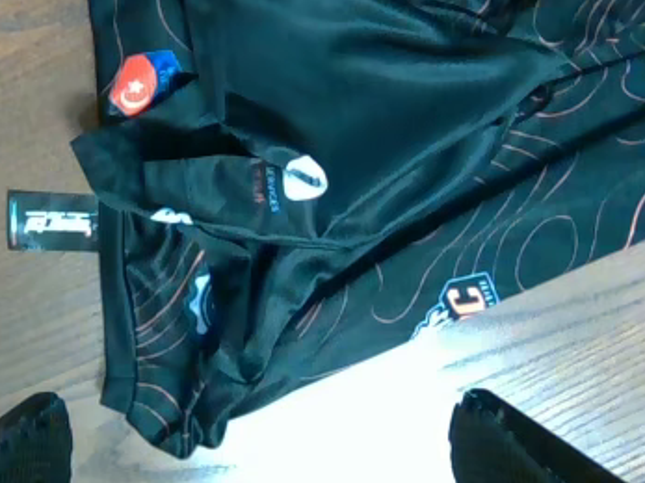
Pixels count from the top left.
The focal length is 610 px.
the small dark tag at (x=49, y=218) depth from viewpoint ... 31 cm
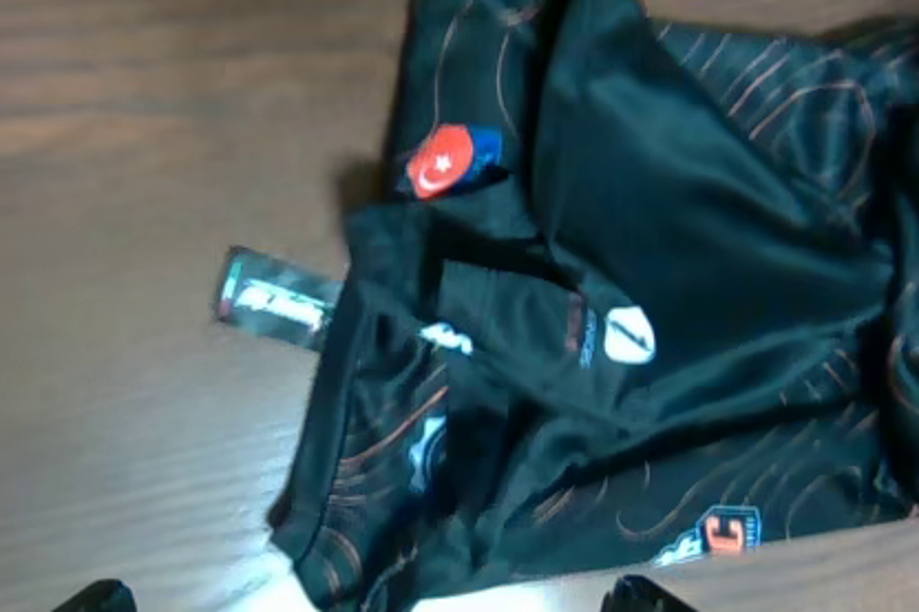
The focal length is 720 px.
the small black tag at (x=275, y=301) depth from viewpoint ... 29 cm
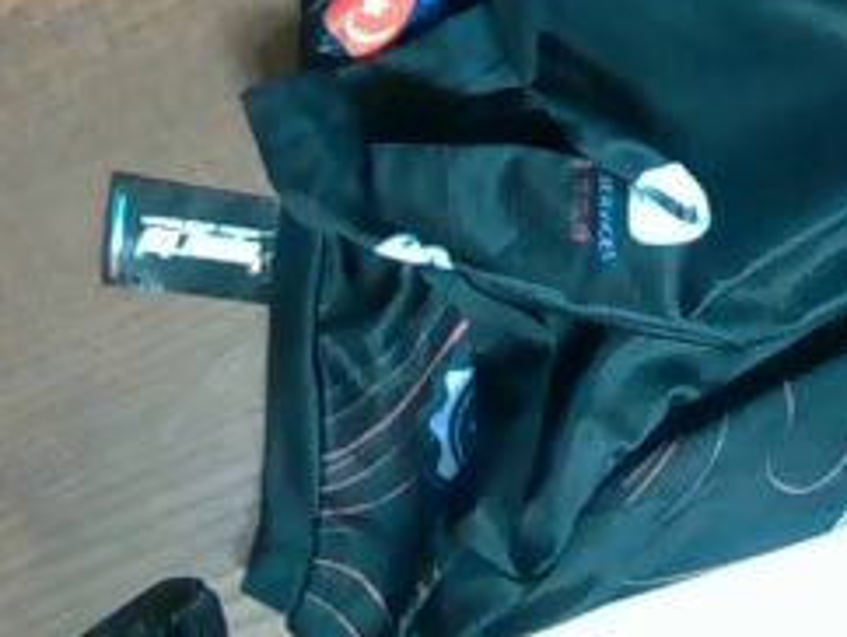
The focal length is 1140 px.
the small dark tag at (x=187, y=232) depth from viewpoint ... 31 cm
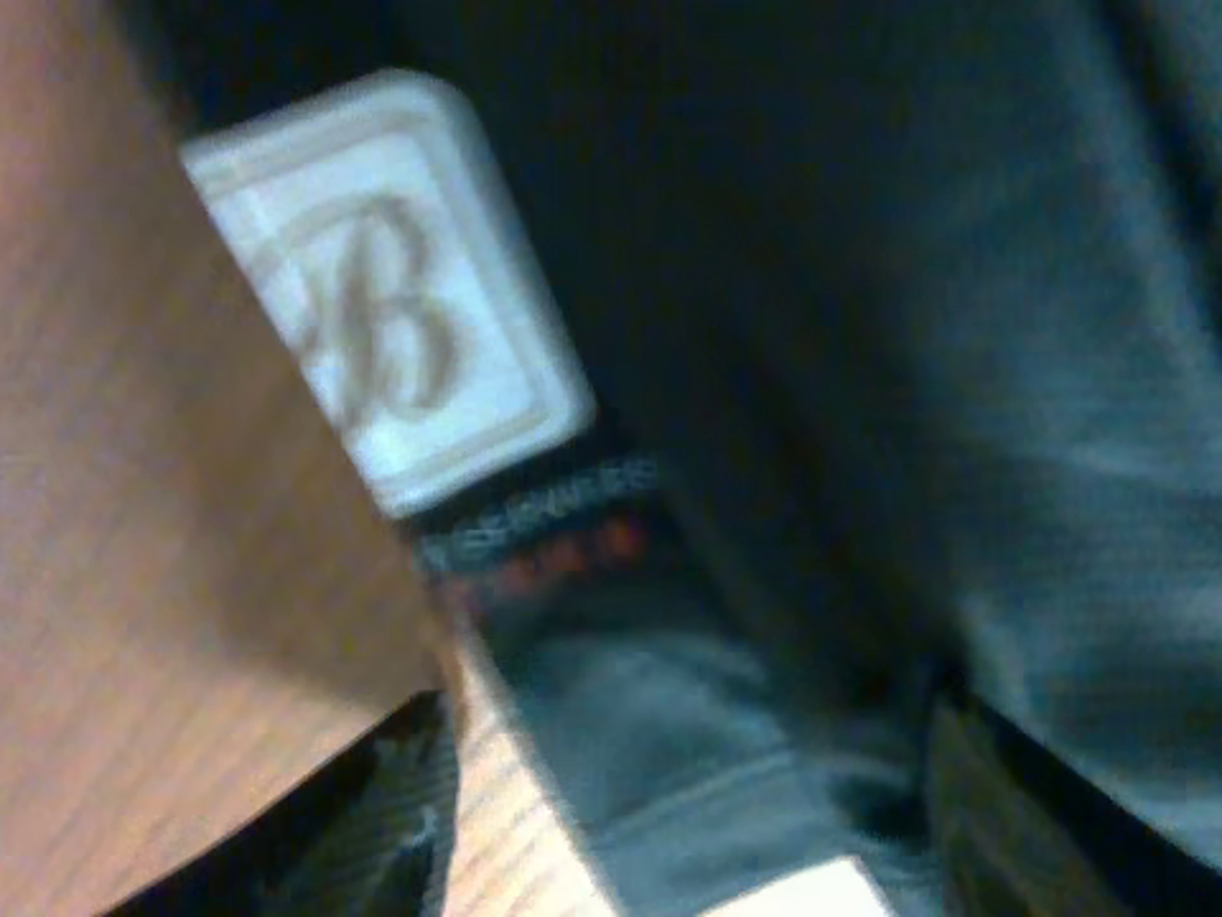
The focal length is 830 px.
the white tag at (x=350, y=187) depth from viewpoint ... 7 cm
